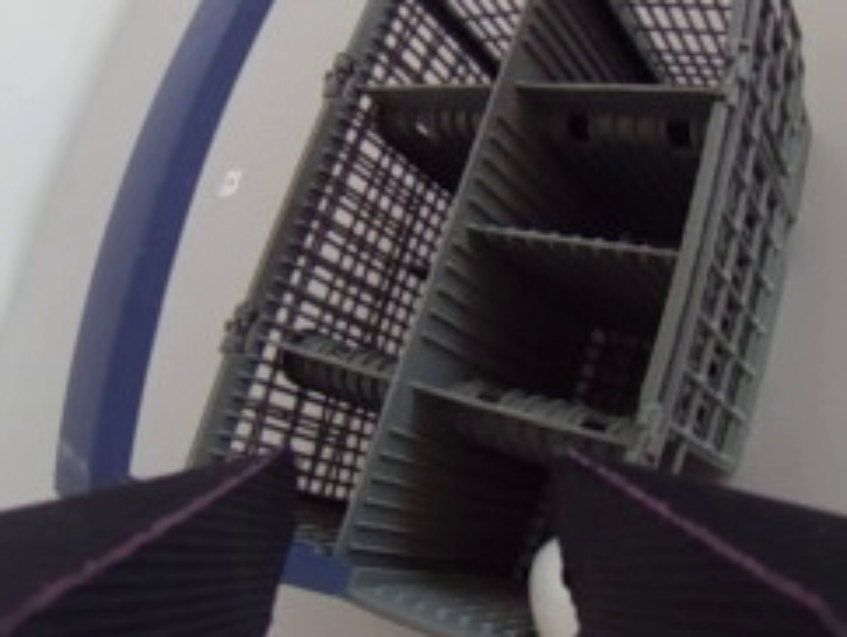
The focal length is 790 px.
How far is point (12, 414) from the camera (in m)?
0.569
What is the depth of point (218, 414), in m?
0.259
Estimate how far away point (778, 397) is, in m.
0.270
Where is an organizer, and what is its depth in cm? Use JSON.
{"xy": [505, 313], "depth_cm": 25.3}
